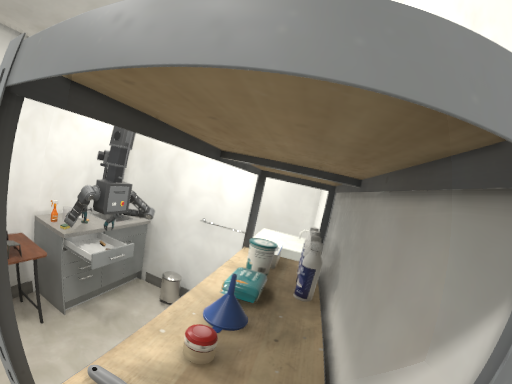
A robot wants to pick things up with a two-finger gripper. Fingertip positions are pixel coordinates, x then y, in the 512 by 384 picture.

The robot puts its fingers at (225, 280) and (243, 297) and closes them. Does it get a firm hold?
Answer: Yes

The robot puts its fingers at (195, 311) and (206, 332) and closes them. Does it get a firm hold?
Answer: No

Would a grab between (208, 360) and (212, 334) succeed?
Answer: Yes

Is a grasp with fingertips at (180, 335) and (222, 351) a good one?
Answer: Yes

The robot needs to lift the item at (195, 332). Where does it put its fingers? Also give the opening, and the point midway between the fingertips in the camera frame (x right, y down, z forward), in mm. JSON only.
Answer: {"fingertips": [[178, 339], [221, 348]], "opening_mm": 83, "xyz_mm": [-105, 285, 399]}

